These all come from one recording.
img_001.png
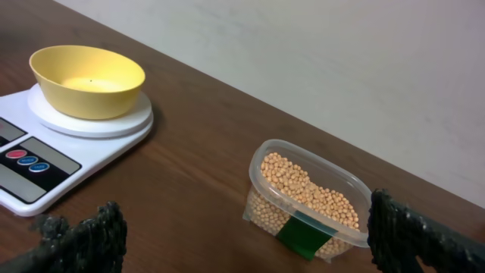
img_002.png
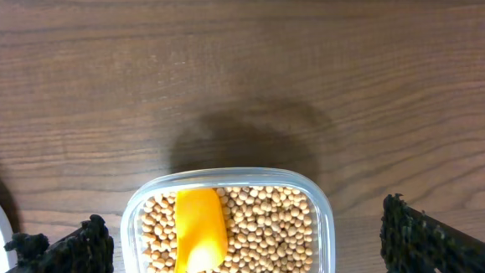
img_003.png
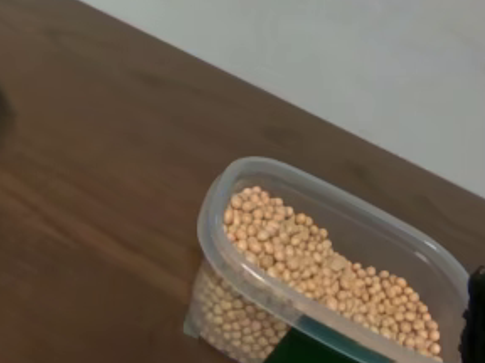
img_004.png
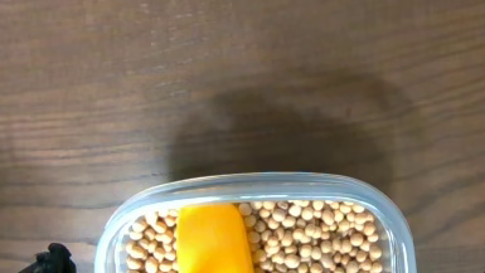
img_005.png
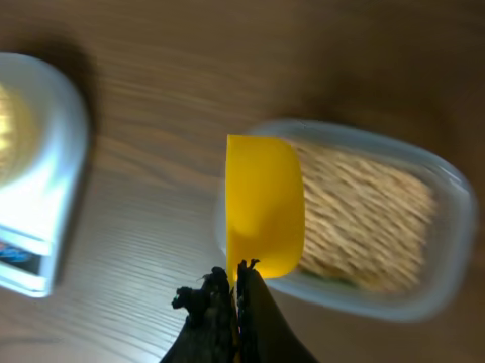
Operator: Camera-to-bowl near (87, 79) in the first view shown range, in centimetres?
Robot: The depth is 33.7cm.
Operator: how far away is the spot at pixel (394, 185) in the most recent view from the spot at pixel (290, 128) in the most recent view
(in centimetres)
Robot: Looks like 8.8cm.
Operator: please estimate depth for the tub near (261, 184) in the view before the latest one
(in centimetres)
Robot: Somewhere near 20.2cm.
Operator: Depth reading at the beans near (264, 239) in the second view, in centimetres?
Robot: Maybe 22.5cm.
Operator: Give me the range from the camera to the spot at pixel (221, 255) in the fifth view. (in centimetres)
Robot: The depth is 30.7cm.
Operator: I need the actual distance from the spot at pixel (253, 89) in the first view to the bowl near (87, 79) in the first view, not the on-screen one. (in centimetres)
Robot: That's roughly 36.7cm.
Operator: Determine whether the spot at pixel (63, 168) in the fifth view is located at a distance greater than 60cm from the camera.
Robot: no
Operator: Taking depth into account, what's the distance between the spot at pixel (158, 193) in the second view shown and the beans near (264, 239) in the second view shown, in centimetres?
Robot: Roughly 9.4cm in a straight line.
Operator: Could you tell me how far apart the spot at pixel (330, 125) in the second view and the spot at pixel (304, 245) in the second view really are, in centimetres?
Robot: Around 11.2cm, point to point.
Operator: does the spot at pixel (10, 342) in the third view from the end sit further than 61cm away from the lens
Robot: no
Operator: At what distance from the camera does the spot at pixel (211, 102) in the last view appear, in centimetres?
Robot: Estimated at 30.2cm.
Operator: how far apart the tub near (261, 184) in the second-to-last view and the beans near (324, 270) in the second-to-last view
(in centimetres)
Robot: Approximately 6.5cm.
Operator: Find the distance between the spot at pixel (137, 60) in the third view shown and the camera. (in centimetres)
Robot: Somewhere near 54.2cm.
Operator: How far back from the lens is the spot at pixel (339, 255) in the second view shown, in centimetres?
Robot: The spot at pixel (339, 255) in the second view shown sits about 28.1cm away.
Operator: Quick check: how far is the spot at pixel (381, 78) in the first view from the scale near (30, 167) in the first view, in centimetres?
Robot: 59.4cm
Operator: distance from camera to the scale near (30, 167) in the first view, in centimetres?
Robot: It's 23.6cm away.
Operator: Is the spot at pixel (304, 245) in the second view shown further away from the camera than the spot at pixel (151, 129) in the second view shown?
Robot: no
